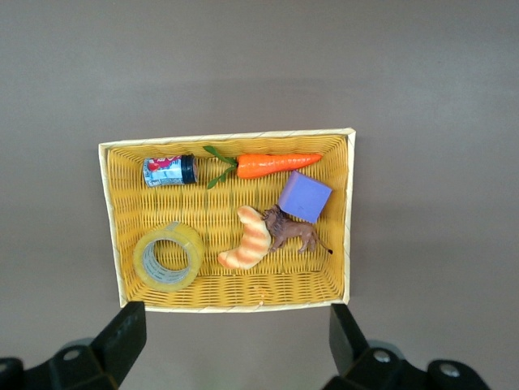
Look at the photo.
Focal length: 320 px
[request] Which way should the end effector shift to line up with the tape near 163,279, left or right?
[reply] Left
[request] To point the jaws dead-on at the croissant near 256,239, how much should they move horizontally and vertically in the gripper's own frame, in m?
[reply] Right 0.006m; down 0.055m
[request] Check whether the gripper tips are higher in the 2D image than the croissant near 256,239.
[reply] No
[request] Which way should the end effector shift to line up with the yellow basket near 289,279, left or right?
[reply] Right
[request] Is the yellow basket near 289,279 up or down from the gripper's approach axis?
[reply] Down
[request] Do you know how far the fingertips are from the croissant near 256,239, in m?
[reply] 0.367m
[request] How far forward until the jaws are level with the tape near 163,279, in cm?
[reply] 36.3cm
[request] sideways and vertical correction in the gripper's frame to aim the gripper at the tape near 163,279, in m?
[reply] Left 0.154m; down 0.126m
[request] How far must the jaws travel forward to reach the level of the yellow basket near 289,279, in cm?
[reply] 38.3cm
